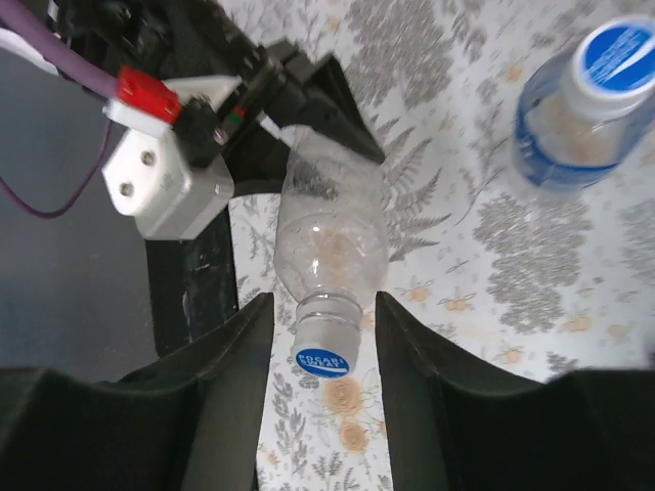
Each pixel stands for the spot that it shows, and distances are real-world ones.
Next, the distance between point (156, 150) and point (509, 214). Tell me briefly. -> Around 29.3 centimetres.
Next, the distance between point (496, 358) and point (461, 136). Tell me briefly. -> Around 19.8 centimetres.
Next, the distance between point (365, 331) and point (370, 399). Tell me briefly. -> Around 6.5 centimetres.
